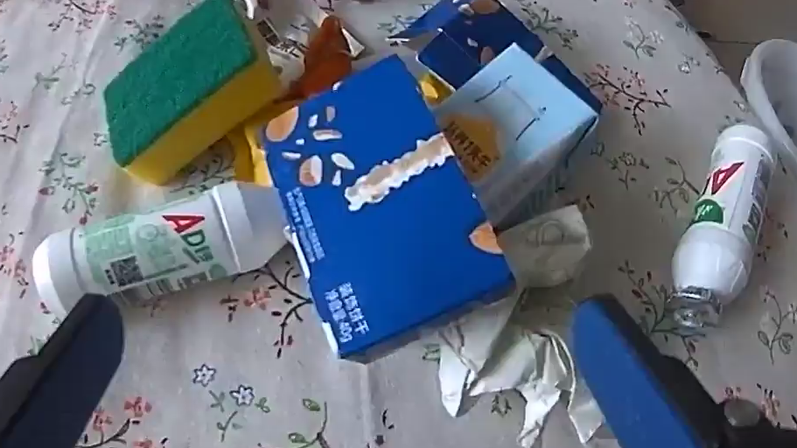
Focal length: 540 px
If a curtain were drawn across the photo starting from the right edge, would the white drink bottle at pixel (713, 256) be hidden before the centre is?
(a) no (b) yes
b
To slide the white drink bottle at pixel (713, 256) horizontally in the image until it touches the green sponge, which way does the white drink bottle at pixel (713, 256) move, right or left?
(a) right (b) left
b
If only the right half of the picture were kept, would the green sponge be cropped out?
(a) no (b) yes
b
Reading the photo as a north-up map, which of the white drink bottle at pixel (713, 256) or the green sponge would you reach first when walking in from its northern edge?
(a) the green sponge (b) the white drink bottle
a
